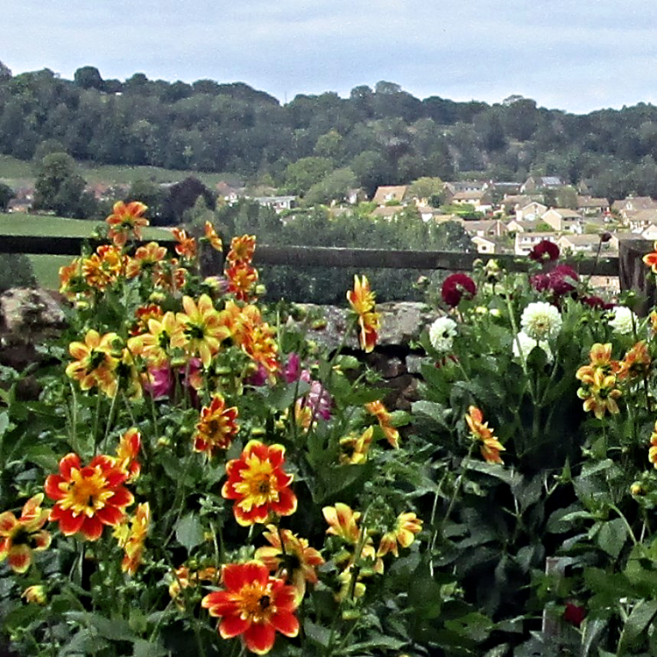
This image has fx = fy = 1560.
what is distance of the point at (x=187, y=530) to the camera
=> 1.84 m.
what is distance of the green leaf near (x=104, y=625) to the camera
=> 1.80 m.
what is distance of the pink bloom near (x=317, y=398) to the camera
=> 2.13 m.
